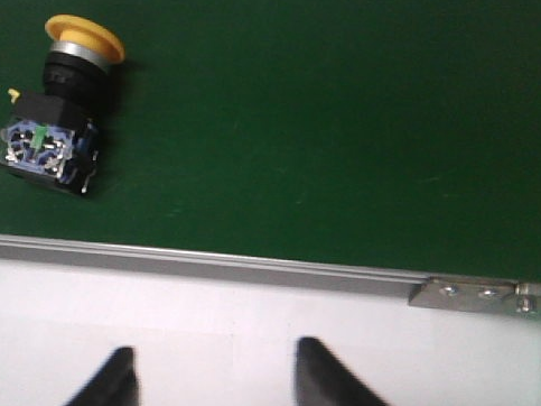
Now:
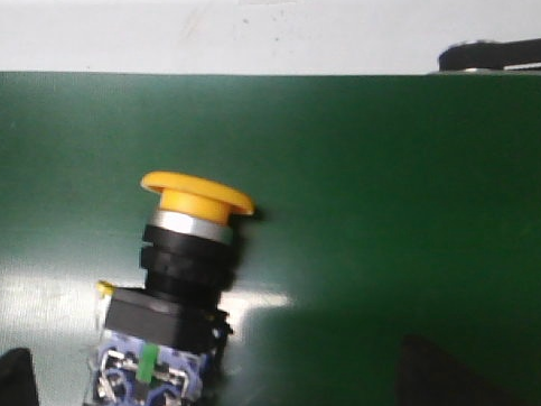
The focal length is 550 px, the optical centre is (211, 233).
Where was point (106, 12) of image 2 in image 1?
out of view
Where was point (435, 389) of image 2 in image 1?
on the gripper
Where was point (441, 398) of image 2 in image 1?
on the gripper
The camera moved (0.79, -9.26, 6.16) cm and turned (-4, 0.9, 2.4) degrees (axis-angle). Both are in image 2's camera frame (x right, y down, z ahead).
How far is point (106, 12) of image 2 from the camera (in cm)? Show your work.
In image 1: out of view, so can't triangulate
Depth ~ 30.6 cm
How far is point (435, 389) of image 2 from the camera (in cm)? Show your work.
In image 1: it moves with the camera, so can't triangulate
Depth ~ 9.8 cm
